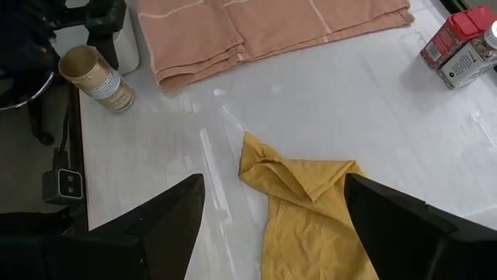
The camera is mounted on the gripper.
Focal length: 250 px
<question>How far is the spice jar at 474,61 from the end effector fingertips?
Options: 43.3 centimetres | 23.2 centimetres</question>
<answer>43.3 centimetres</answer>
<question>need to line up on the red-lidded jar at 467,24, how much each way
Options: 30.7 centimetres left / 8.7 centimetres down | 30.7 centimetres left / 8.7 centimetres up | 30.7 centimetres right / 8.7 centimetres down | 30.7 centimetres right / 8.7 centimetres up</question>
<answer>30.7 centimetres right / 8.7 centimetres up</answer>
<question>Compute the distance along the gripper's forward axis from the finger tips to the red-lidded jar at 467,24.
Options: 178.1 centimetres | 56.1 centimetres | 100.0 centimetres | 31.5 centimetres</question>
<answer>31.5 centimetres</answer>
